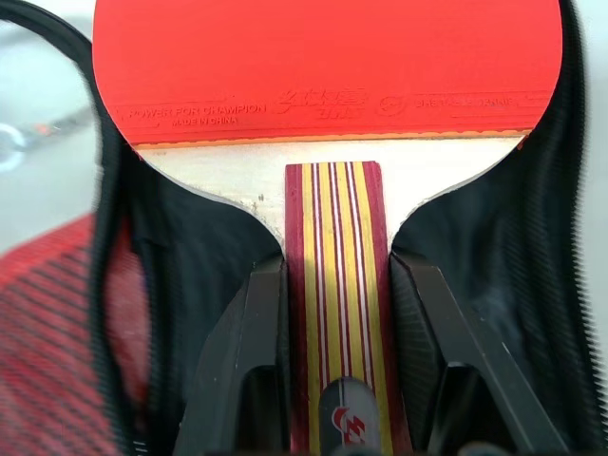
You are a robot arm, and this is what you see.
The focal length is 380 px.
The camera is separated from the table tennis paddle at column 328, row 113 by 103 millimeters.
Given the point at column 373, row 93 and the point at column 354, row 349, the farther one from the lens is the point at column 373, row 93.
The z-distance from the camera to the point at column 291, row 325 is 80 millimeters.
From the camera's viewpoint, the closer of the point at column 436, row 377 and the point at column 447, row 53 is the point at column 436, row 377.
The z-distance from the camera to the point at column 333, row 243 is 87 millimeters.
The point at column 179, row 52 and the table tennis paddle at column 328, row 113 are 47 millimeters apart.
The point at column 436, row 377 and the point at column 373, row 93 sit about 76 millimeters from each other.
